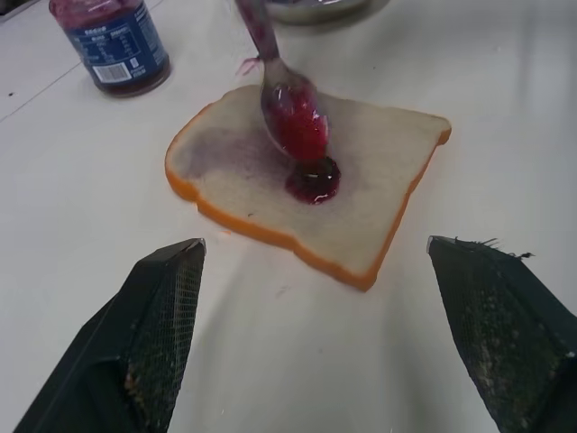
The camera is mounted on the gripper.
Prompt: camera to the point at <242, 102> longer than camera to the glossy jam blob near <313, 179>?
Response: Yes.

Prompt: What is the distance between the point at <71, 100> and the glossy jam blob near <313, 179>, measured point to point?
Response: 8.5 in.

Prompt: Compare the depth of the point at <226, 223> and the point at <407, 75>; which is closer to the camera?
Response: The point at <226, 223>.

